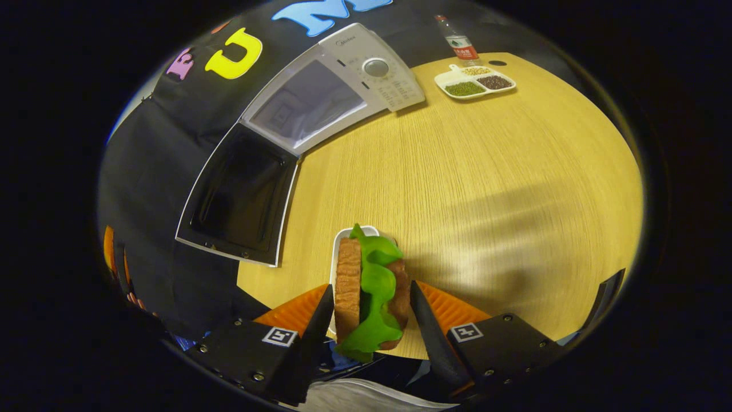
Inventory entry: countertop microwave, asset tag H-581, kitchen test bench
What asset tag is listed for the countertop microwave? The asset tag listed is H-581.
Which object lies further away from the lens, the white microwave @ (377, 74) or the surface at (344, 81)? surface at (344, 81)
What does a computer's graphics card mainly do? It mainly processes and produces the images shown on the screen.
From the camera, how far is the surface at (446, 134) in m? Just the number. 0.255
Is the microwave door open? Yes, the microwave door is open.
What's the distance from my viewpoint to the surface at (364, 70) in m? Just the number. 0.225
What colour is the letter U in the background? Yellow.
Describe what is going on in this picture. A two-fingered gripper is positioned around a sandwich-like item with a leafy layer, above a wooden-looking table. A microwave stands on the left, and a divided dish and a bottle are near the far side. Large letters are visible against the dark background at the top.
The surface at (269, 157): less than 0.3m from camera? No
